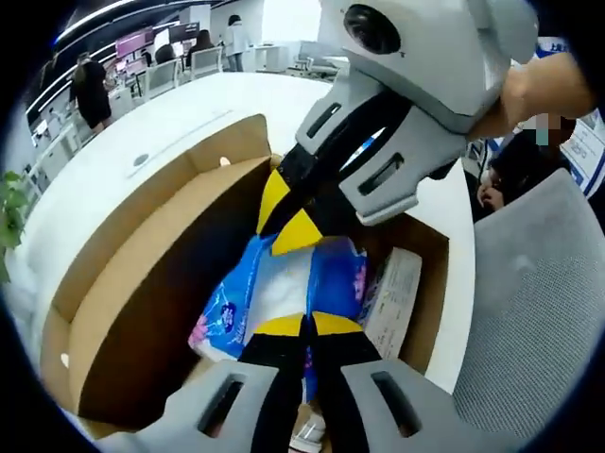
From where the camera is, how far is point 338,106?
0.323 feet

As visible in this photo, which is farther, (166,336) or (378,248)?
(378,248)

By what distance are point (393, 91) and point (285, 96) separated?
0.52m

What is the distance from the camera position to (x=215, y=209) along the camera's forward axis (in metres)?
0.12

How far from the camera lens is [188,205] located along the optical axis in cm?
13.8

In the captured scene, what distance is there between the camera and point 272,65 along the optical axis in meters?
3.57

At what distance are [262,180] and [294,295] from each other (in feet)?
0.30

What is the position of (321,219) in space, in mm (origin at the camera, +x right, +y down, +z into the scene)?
(6, -3, 104)

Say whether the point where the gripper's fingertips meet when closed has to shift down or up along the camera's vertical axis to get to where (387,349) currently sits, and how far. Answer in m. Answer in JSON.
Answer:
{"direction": "down", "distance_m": 0.025}

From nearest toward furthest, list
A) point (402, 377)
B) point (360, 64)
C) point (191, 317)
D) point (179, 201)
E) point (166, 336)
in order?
point (402, 377), point (360, 64), point (166, 336), point (191, 317), point (179, 201)

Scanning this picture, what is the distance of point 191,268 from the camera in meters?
0.11

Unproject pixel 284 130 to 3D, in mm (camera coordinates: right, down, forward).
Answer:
(-49, -181, 352)

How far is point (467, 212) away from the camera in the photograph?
27.7cm

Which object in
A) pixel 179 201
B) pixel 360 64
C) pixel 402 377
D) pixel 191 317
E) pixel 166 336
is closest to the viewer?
pixel 402 377

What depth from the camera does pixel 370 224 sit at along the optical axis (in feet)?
0.31

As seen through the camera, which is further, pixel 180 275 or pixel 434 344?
pixel 180 275

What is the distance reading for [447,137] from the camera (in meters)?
0.06

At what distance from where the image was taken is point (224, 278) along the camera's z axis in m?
0.12

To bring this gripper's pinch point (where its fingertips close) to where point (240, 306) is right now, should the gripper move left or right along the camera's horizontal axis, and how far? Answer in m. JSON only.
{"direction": "left", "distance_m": 0.040}

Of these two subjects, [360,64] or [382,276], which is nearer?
[360,64]

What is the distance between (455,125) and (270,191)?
0.354ft

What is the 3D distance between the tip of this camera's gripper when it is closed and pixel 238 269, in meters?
0.05

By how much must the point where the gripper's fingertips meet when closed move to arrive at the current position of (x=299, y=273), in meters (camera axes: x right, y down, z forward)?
(-0.005, -0.018, 0.008)

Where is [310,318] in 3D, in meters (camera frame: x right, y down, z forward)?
(0.000, 0.054, 0.107)

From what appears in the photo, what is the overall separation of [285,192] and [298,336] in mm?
79

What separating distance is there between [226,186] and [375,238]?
0.12m

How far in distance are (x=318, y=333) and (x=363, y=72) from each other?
0.13 metres
